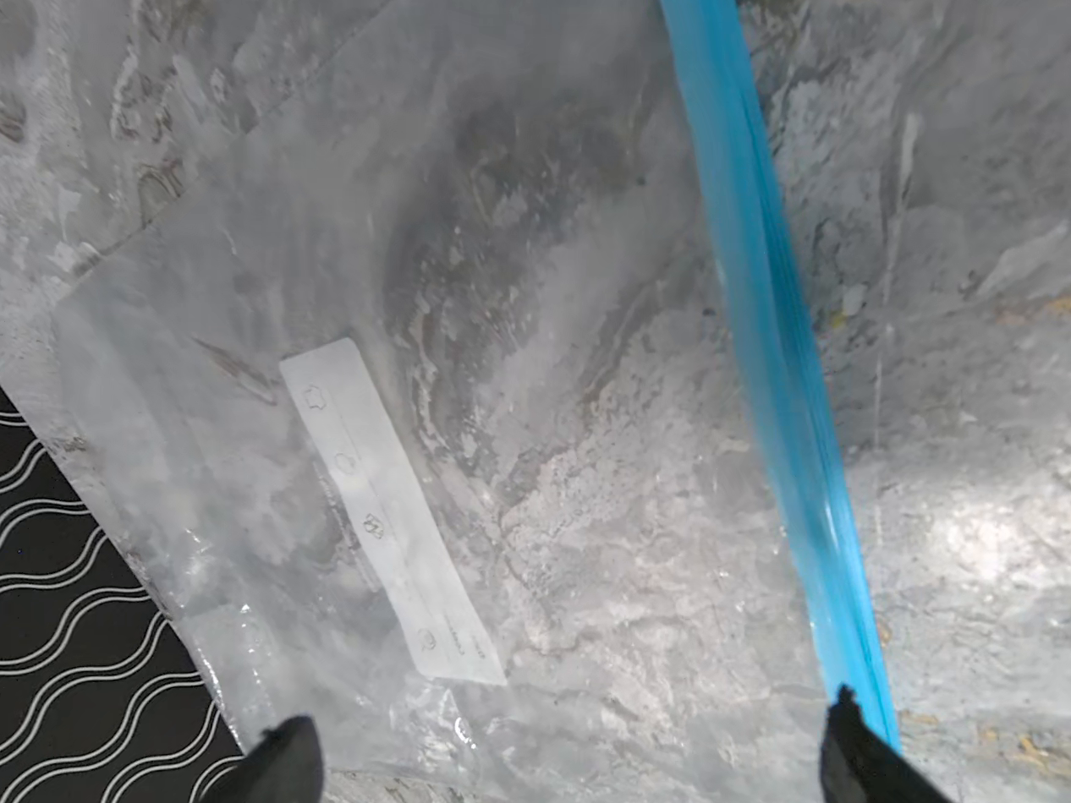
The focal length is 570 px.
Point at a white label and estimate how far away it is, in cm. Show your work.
Position in the image: (336, 394)
Edge pixels: (314, 350), (466, 680)
Apparent size = √((466 - 314)² + (680 - 350)²) = 363 px
Physical size ≈ 14.0 cm
Depth = focal length · physical size / apparent size = 570 · 14.0 / 363 = 22.0 cm
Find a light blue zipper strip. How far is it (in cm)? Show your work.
Position in the image: (776, 352)
Edge pixels: (737, 358), (814, 341)
Apparent size = √((814 - 737)² + (358 - 341)²) = 79 px
Physical size ≈ 1.6 cm
Depth = focal length · physical size / apparent size = 570 · 1.6 / 79 = 11.5 cm
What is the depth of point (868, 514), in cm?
12.7
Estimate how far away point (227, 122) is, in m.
0.183
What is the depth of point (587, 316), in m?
0.143
